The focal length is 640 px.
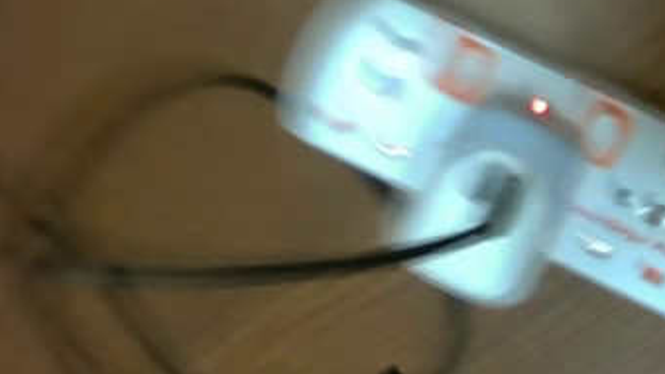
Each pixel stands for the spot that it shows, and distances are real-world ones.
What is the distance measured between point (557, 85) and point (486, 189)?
0.168ft

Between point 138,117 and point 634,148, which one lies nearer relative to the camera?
point 634,148

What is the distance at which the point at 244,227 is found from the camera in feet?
1.05

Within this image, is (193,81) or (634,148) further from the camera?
(193,81)

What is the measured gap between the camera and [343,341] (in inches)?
12.53

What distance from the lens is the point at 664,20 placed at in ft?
0.71

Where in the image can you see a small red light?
[542,107]

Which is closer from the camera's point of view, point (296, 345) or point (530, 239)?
point (530, 239)

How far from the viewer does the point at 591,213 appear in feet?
0.74

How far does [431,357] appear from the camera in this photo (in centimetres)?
30.2

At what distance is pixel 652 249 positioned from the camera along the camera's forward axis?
0.723 feet

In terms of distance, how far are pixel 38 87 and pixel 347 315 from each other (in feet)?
0.62

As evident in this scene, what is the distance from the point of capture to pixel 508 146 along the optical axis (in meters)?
0.20

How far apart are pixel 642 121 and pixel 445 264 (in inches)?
3.43

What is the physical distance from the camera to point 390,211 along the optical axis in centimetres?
28.6

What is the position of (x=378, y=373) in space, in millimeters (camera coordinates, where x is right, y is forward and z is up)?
(24, 316, -92)

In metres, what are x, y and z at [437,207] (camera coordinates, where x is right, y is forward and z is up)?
(0.036, 0.214, -0.007)

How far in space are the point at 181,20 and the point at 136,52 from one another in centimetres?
3.0
